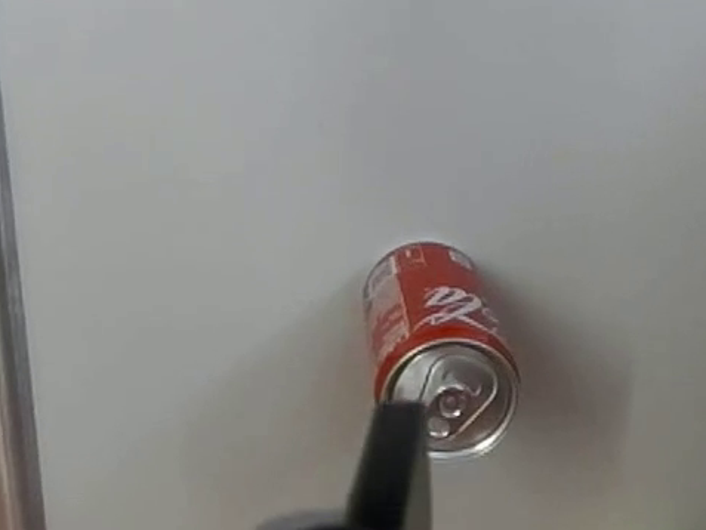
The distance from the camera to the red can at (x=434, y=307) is 17 in.
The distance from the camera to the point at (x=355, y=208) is 19 in.
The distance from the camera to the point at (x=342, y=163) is 19 in.
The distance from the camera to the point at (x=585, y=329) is 20 in.
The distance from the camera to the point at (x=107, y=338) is 20 in.
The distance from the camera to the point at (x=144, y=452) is 21 in.
